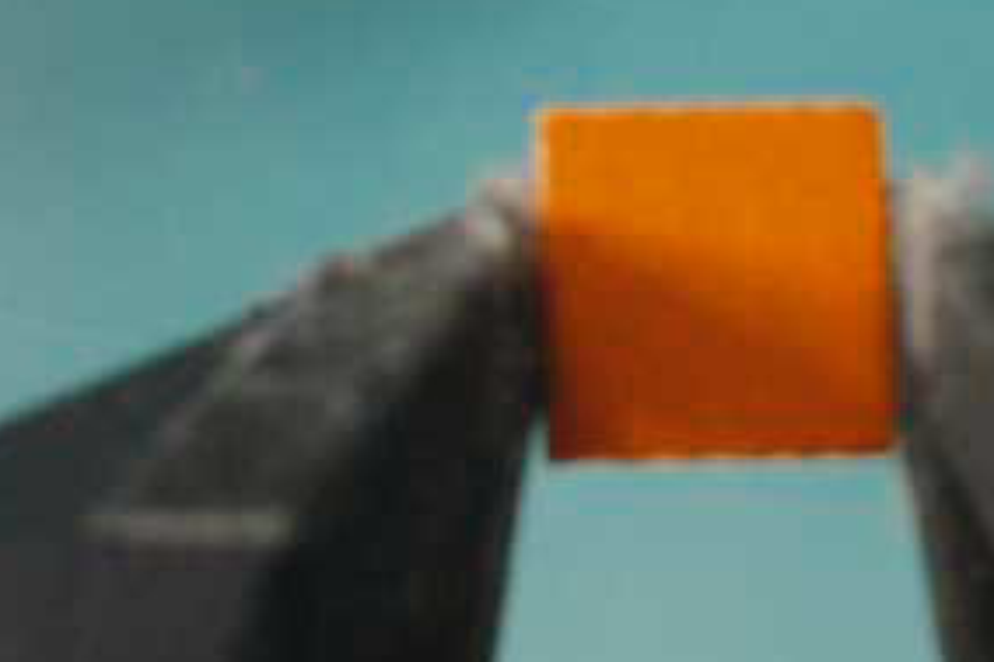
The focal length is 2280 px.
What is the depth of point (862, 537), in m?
0.287
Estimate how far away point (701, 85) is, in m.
0.292
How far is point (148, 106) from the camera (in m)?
0.282
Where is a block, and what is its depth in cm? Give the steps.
Location: (715, 278)
Edges: (712, 105), (719, 455)
Size in pixels = √((719 - 712)² + (455 - 105)²) = 350 px
Real size ≈ 2.3 cm
Distance = focal length × real size / size in pixels = 2280 × 2.3 / 350 = 15.0 cm
